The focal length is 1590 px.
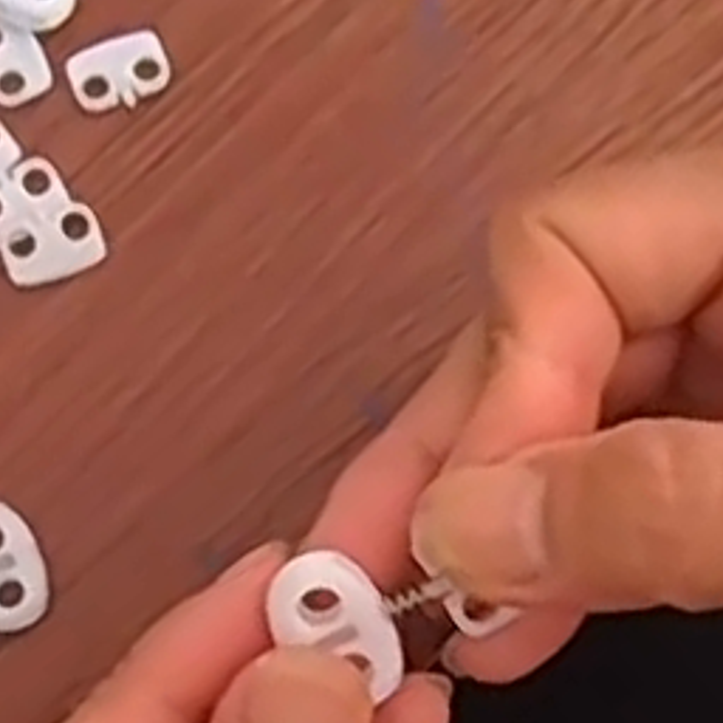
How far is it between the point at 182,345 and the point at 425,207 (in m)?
0.05

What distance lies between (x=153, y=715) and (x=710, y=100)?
0.573 feet

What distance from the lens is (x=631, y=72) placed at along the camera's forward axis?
0.32 metres

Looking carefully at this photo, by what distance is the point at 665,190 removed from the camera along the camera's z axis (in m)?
0.21

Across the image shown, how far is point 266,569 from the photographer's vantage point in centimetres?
21.4

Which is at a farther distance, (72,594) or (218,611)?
(72,594)

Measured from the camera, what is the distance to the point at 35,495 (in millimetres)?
281

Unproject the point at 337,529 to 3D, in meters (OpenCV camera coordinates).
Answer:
(-0.003, 0.023, 0.219)

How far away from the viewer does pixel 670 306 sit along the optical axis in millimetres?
215

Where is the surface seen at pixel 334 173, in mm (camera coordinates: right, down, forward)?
(-5, -35, 302)

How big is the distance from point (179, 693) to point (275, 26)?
0.486 ft

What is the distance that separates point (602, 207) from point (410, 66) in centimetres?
10.4

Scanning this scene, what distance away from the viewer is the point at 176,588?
283mm

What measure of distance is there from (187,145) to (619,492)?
140mm

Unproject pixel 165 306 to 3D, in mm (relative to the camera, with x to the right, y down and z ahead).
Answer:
(-36, -10, 293)

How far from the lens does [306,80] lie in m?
0.31

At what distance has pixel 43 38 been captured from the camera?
1.000 feet

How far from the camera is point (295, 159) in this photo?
0.30 m

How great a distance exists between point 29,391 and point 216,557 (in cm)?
4.6
